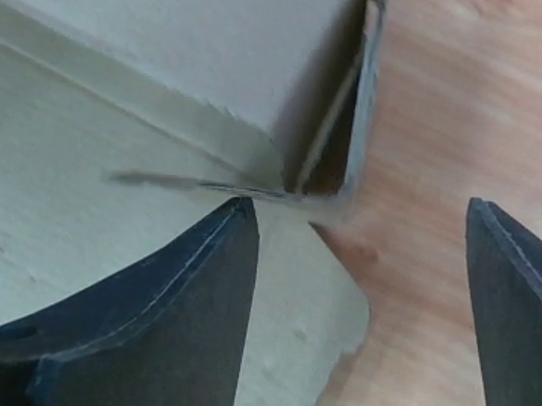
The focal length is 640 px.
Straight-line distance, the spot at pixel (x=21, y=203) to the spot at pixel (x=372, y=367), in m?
Approximately 0.133 meters.
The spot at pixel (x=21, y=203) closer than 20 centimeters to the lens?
No.
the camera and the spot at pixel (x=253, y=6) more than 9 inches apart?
No.
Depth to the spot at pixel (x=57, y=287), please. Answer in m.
Maybe 0.233 meters.
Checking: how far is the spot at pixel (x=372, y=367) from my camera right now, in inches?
It's about 8.5 inches away.
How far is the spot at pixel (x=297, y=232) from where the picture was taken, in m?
Its depth is about 0.219 meters.
